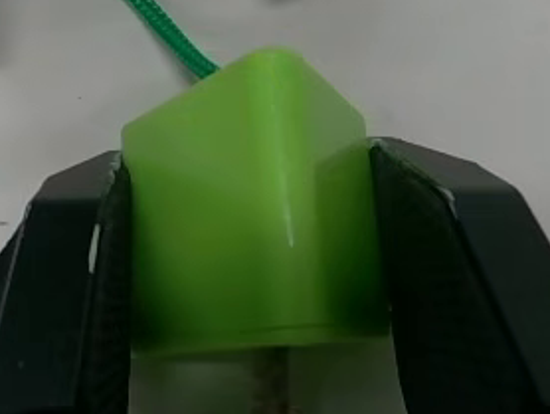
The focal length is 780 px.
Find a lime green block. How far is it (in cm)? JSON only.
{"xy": [248, 169], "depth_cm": 8.1}
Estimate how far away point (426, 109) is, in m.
0.108
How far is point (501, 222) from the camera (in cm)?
7.2
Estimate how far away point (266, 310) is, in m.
0.076
